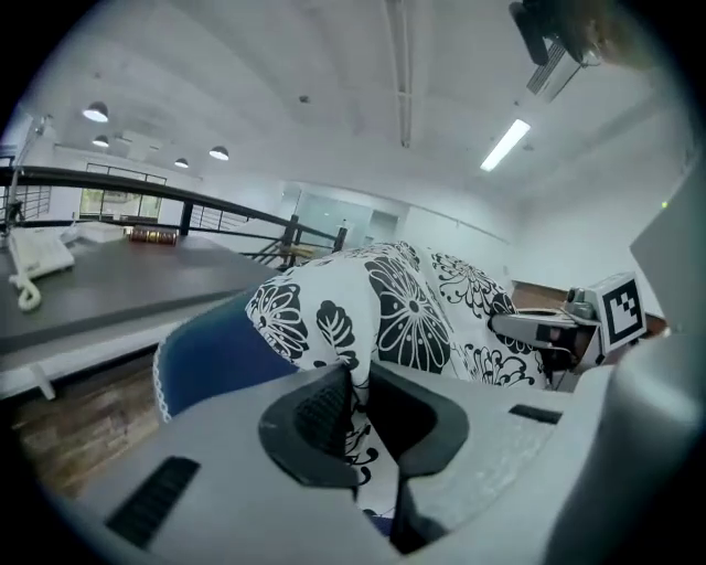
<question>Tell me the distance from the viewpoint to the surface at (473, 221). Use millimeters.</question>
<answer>2946 mm</answer>
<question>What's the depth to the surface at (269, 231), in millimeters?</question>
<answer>3402 mm</answer>
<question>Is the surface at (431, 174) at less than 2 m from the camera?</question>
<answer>no</answer>
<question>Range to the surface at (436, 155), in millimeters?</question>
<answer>2898 mm</answer>
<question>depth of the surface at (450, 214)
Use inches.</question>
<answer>120.3 in</answer>
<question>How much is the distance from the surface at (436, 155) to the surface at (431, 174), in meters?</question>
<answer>0.513 m</answer>
